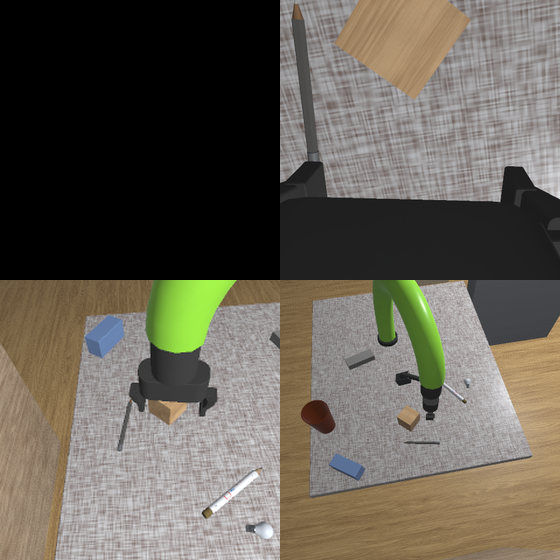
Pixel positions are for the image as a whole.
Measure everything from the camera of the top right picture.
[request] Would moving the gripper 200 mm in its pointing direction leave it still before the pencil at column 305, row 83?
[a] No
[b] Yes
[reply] [a] No
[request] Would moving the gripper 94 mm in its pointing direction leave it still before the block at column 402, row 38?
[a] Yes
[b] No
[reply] [b] No
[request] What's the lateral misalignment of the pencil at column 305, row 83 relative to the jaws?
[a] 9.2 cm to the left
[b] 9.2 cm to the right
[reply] [a] 9.2 cm to the left
